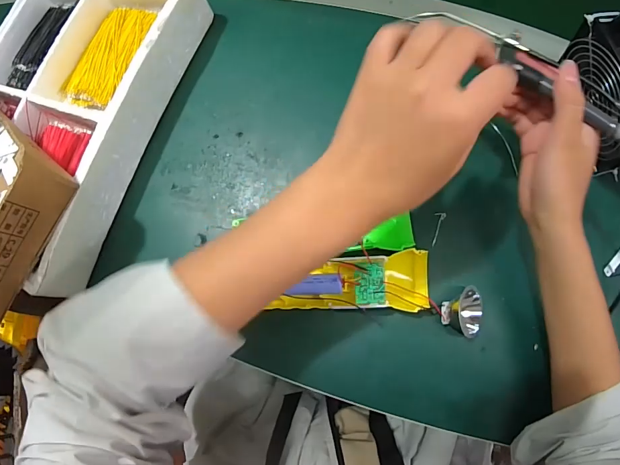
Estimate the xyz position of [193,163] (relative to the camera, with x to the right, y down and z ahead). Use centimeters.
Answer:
(-12.1, -7.2, 41.3)

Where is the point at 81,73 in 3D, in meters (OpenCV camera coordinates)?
(-0.271, -0.192, 0.412)

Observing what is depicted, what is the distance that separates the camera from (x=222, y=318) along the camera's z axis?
23.5 centimetres

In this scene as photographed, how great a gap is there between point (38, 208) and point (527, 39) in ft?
1.609

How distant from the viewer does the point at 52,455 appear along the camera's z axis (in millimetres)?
181

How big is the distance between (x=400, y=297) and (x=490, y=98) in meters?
0.194

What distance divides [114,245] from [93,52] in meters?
0.238

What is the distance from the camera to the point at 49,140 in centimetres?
35.2

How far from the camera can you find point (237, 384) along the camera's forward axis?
0.515 meters

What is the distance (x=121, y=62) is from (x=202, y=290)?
32.3cm

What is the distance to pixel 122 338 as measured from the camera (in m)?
0.218

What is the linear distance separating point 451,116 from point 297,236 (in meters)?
0.104

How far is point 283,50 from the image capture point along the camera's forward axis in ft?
1.360

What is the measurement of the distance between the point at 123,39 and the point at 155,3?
0.061m

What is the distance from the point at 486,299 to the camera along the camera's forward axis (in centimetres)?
35.0

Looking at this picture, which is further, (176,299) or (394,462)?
(394,462)

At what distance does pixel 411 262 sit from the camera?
358 millimetres

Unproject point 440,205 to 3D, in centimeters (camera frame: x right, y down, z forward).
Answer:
(12.3, -2.4, 37.2)

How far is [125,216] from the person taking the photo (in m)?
0.412
